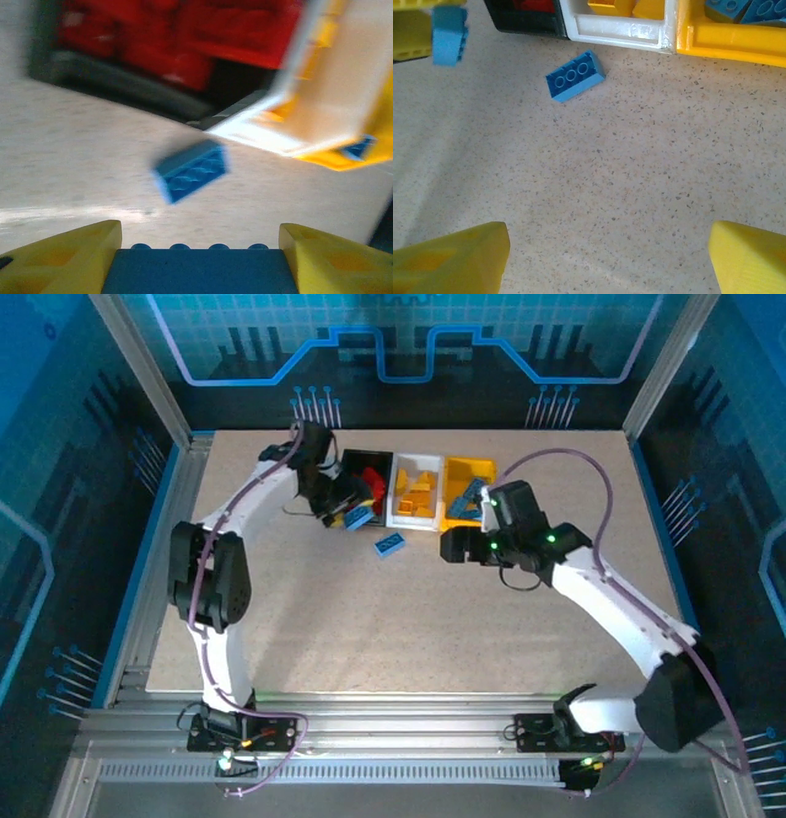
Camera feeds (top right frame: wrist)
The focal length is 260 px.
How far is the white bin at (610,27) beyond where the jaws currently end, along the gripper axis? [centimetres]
~20.8 centimetres

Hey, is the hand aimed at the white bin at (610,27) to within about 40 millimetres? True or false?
False

